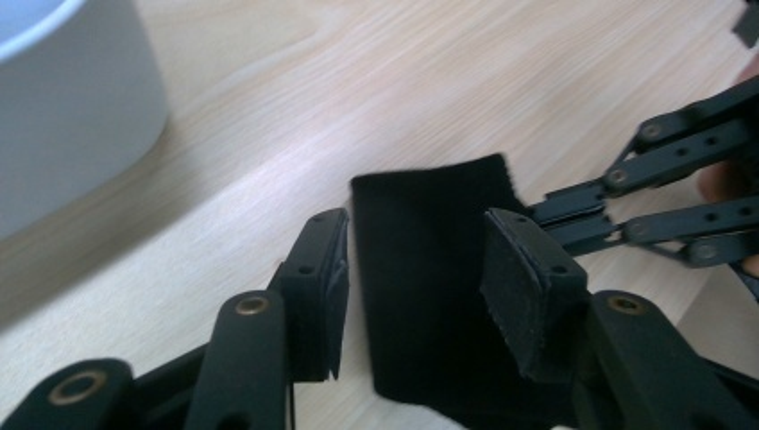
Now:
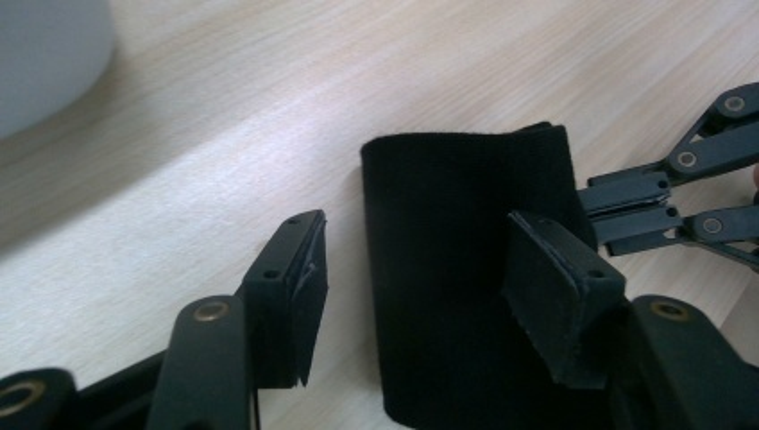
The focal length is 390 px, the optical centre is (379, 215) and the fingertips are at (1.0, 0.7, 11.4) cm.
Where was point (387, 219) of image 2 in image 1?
[373, 237]
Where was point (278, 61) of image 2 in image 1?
[287, 116]
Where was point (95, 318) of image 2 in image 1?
[157, 319]
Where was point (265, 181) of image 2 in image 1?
[280, 211]
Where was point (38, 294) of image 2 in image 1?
[117, 302]
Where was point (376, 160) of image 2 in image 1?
[365, 190]
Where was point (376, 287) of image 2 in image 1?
[365, 295]
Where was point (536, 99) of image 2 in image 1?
[503, 130]
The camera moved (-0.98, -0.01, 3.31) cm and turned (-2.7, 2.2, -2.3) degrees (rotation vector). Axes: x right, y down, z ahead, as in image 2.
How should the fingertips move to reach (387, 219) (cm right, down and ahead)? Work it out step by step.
In image 1: (373, 237)
Lens distortion: small
Corrected for the turn = (373, 237) rotated by (2.7, -2.2, 2.3) degrees = (358, 218)
Shift in x = 358 - 387 = -29 px
Pixels from centre = 358 - 379 = -21 px
Depth = (focal length * move right - pixels from centre * move ahead) / shift = (390 * (-0.98) - (-21) * 3.31) / (-29) = (-382.2 - (-69.51)) / (-29) = -312.69 / (-29) = 10.8 cm
Right of the camera = (x - centre x) * depth / focal length = (387 - 379) * 10.8 / 390 = 0.2 cm
Down from the camera = (y - centre y) * depth / focal length = (219 - 215) * 10.8 / 390 = 0.1 cm
From the fingertips = (right, down, depth) - fingertips = (0.2, 0.1, 10.8) - (1.0, 0.7, 11.4) = (-0.8, -0.6, -0.6) cm
Is that point where the fingertips would close? yes
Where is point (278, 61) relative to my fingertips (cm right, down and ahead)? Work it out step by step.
In image 1: (287, 116)
Lens distortion: small
Corrected for the turn = (287, 116) rotated by (2.7, -2.2, 2.3) degrees = (274, 91)
Shift in y = 91 - 61 = 30 px
Pixels from centre = 91 - 215 = -124 px
Depth = (focal length * move down - pixels from centre * move ahead) / shift = (390 * (-0.01) - (-124) * 3.31) / 30 = (-3.9 - (-410.44)) / 30 = 406.54 / 30 = 13.6 cm
Right of the camera = (x - centre x) * depth / focal length = (278 - 379) * 13.6 / 390 = -3.5 cm
Down from the camera = (y - centre y) * depth / focal length = (61 - 215) * 13.6 / 390 = -5.4 cm
From the fingertips = (right, down, depth) - fingertips = (-3.5, -5.4, 13.6) - (1.0, 0.7, 11.4) = (-4.5, -6.1, 2.2) cm
Is that point where the fingertips would close? no
